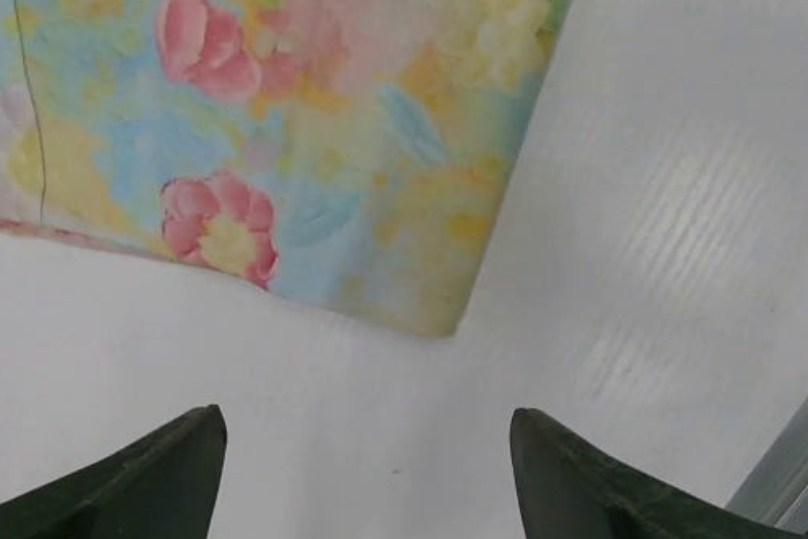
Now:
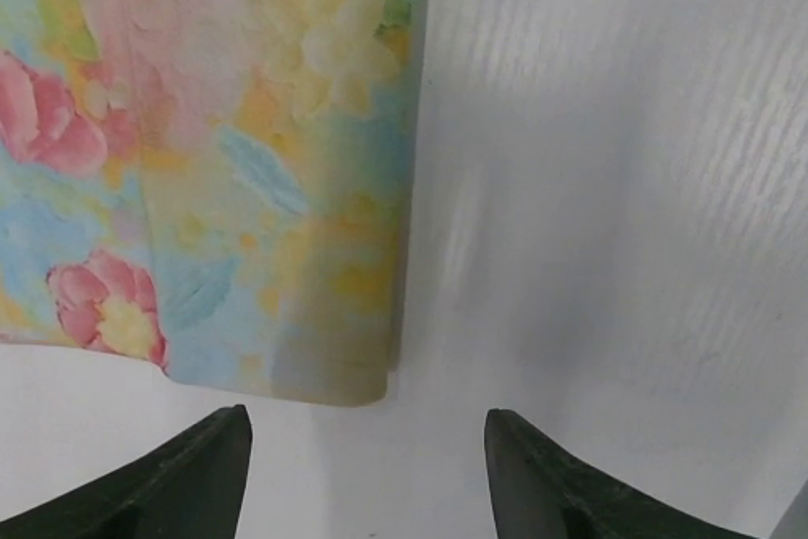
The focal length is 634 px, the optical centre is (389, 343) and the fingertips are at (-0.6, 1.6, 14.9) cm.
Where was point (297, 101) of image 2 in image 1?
[459, 72]
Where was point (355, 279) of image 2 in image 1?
[466, 225]
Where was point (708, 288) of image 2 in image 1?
[725, 280]
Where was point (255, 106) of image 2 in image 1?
[419, 70]
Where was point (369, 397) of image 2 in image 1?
[447, 331]
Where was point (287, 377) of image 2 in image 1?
[381, 302]
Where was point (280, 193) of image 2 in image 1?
[421, 143]
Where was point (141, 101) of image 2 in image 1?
[319, 48]
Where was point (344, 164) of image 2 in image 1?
[483, 128]
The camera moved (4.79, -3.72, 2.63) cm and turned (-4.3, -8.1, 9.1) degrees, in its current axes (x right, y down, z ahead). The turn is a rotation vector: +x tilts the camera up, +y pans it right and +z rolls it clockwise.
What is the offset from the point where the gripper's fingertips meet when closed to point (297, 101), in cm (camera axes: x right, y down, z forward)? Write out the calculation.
In image 1: (459, 72)
Lens distortion: small
Without the rotation = (459, 72) rotated by (4.3, 8.1, -9.1) degrees = (505, -8)
Disparity in x = 505 - 297 = 208 px
Pixels from centre = 505 - 389 = 116 px
Depth = (focal length * move right - pixels from centre * move ahead) / disparity = (634 * 4.79 - 116 * 2.63) / 208 = (3036.86 - 305.08) / 208 = 2731.78 / 208 = 13.1 cm
Right of the camera = (x - centre x) * depth / focal length = (297 - 389) * 13.1 / 634 = -1.9 cm
Down from the camera = (y - centre y) * depth / focal length = (101 - 343) * 13.1 / 634 = -5.0 cm
From the fingertips = (right, down, depth) - fingertips = (-1.9, -5.0, 13.1) - (-0.6, 1.6, 14.9) = (-1.3, -6.6, -1.8) cm
Would closing now pinch that exact spot? no
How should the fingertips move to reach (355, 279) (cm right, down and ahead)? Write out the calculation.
In image 1: (466, 225)
Lens distortion: small
Without the rotation = (466, 225) rotated by (4.3, 8.1, -9.1) degrees = (536, 153)
Disparity in x = 536 - 355 = 181 px
Pixels from centre = 536 - 389 = 147 px
Depth = (focal length * move right - pixels from centre * move ahead) / disparity = (634 * 4.79 - 147 * 2.63) / 181 = (3036.86 - 386.61) / 181 = 2650.25 / 181 = 14.6 cm
Right of the camera = (x - centre x) * depth / focal length = (355 - 389) * 14.6 / 634 = -0.8 cm
Down from the camera = (y - centre y) * depth / focal length = (279 - 343) * 14.6 / 634 = -1.5 cm
From the fingertips = (right, down, depth) - fingertips = (-0.8, -1.5, 14.6) - (-0.6, 1.6, 14.9) = (-0.2, -3.1, -0.3) cm
Would closing now pinch that exact spot? no
